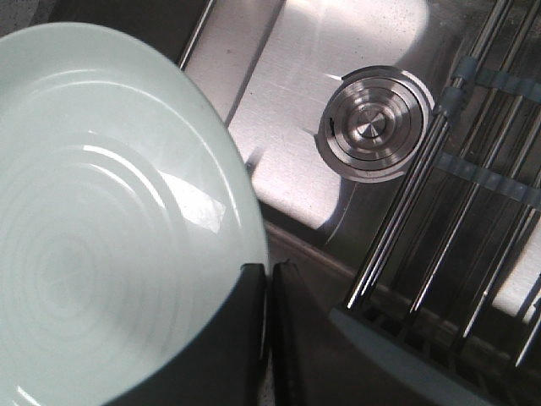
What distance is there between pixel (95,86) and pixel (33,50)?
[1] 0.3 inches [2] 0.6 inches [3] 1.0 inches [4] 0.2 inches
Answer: [3] 1.0 inches
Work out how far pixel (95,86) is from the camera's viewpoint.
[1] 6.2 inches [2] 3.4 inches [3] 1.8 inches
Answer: [1] 6.2 inches
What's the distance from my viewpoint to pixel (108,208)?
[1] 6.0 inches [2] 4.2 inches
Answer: [1] 6.0 inches
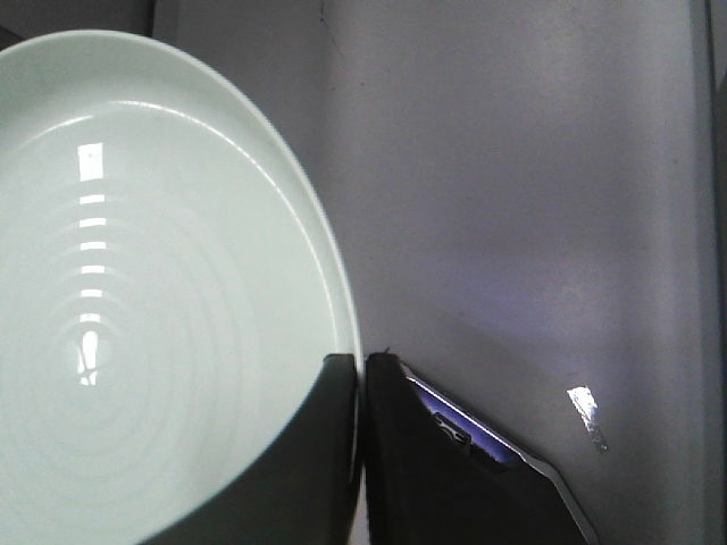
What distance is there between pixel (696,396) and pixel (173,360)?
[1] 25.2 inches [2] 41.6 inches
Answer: [2] 41.6 inches
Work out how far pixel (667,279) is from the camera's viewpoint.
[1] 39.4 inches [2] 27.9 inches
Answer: [1] 39.4 inches
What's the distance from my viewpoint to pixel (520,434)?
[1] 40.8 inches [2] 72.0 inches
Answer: [1] 40.8 inches
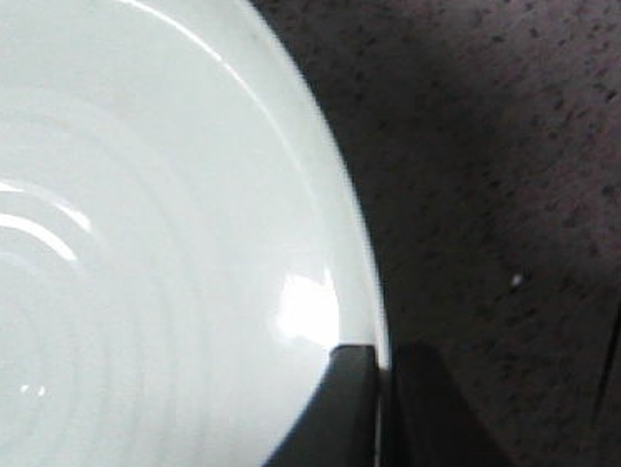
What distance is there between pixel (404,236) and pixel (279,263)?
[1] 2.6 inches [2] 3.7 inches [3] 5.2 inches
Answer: [1] 2.6 inches
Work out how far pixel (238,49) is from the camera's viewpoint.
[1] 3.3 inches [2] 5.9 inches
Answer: [2] 5.9 inches
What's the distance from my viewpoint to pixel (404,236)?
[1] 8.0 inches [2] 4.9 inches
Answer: [1] 8.0 inches
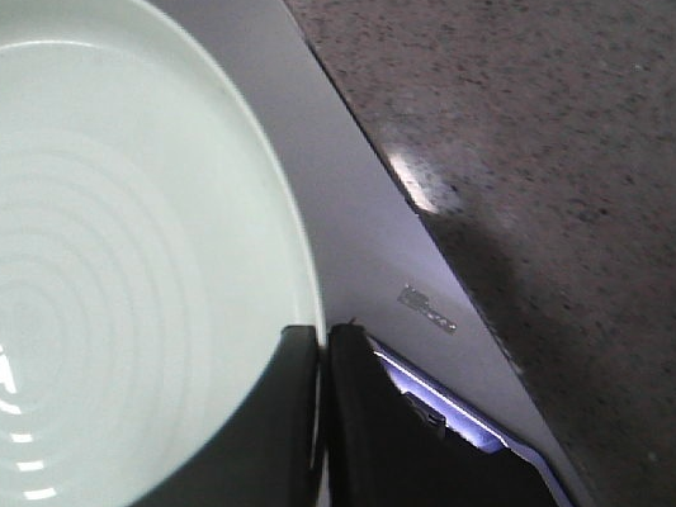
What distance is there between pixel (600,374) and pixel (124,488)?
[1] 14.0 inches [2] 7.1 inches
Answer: [2] 7.1 inches
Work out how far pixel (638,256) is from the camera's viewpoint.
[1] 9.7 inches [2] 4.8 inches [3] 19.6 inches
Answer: [1] 9.7 inches
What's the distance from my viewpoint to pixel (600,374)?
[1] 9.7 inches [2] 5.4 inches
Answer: [1] 9.7 inches
